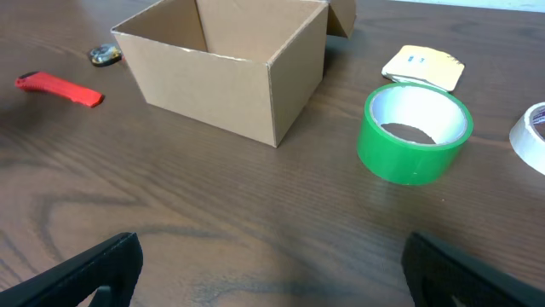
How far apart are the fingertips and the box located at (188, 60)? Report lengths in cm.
20.4 centimetres.
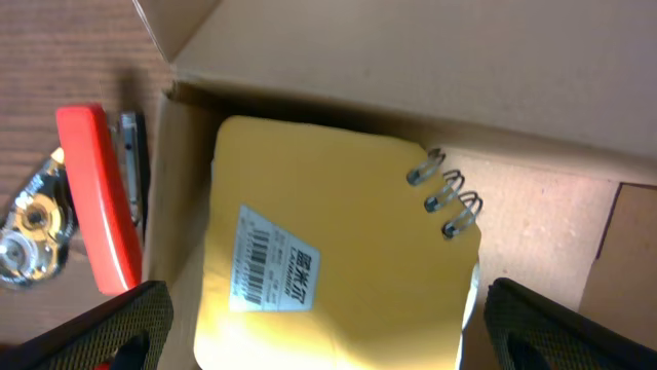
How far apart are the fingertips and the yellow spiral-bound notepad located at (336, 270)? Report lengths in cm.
1.2 centimetres.
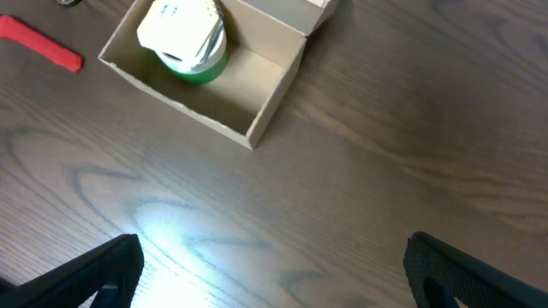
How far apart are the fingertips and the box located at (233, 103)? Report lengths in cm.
32.7 centimetres.
